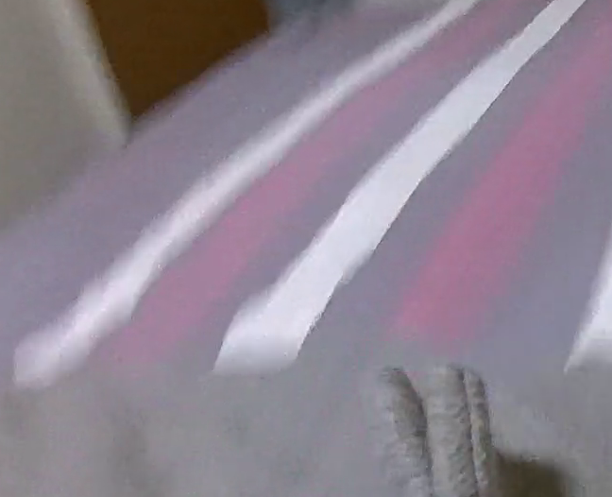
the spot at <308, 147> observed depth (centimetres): 59.9
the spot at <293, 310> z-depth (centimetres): 36.8
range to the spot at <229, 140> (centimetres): 71.5
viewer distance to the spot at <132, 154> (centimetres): 82.3
